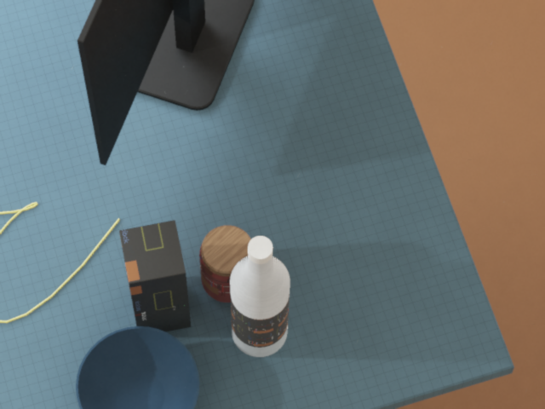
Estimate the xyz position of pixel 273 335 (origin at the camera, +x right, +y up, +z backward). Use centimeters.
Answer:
(0.2, -17.2, -236.0)

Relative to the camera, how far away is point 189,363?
7.800 feet

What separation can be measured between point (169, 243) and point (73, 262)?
0.25m

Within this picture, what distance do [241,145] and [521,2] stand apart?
1.10m

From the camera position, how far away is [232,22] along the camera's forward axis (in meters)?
2.62

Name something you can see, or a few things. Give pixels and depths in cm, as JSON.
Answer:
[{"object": "jar", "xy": [221, 259], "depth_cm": 236.6}, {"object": "box", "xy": [157, 276], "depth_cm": 225.5}]

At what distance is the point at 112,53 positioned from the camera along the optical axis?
7.385 feet

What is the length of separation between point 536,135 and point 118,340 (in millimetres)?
1230

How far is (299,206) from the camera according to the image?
8.257 ft

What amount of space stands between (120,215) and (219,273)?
0.714 ft

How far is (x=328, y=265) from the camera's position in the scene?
2.48m

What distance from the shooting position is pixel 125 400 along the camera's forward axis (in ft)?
7.87

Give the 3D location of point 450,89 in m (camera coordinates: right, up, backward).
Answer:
(0.337, 0.218, -3.395)

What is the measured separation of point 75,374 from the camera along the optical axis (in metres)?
2.42

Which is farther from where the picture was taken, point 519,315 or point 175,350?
point 519,315

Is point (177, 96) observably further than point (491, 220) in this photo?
No

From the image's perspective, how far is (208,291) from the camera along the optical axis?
2.45 meters

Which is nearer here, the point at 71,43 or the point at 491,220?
the point at 71,43
